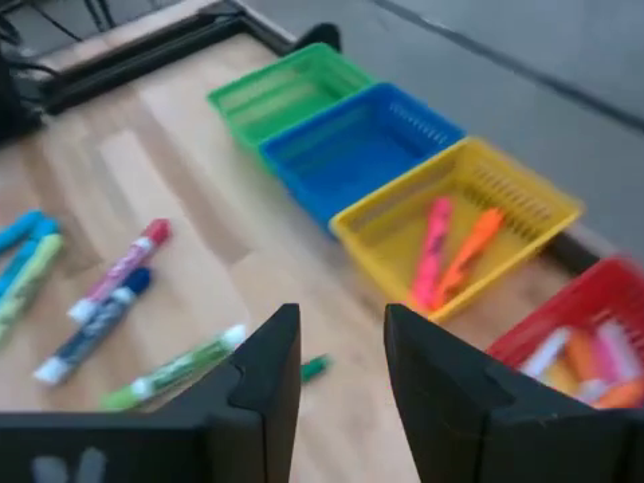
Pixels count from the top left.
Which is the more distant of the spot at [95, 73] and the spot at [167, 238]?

The spot at [95, 73].

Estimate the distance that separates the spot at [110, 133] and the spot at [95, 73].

137 millimetres.

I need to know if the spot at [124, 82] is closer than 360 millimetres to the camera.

No.

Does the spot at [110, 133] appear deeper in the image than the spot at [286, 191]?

Yes.

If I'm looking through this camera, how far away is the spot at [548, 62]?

1960 millimetres.

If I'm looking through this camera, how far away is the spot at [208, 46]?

642 millimetres.

